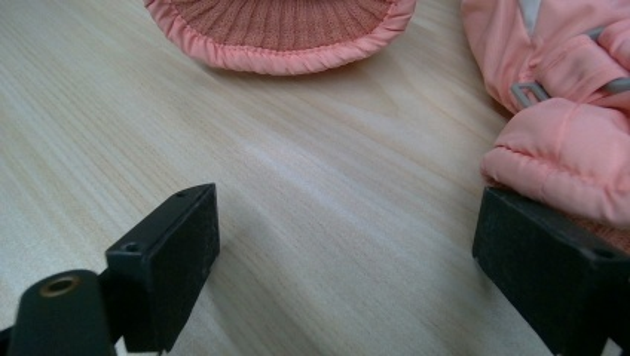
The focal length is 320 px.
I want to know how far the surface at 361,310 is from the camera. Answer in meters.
0.094 m
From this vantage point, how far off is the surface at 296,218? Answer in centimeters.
10.8 cm
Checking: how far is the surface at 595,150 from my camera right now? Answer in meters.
0.076 m
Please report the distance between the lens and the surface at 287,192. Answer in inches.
4.4 in
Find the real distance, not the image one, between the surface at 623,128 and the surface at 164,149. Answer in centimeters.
13.8 cm
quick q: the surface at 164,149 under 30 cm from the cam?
Yes
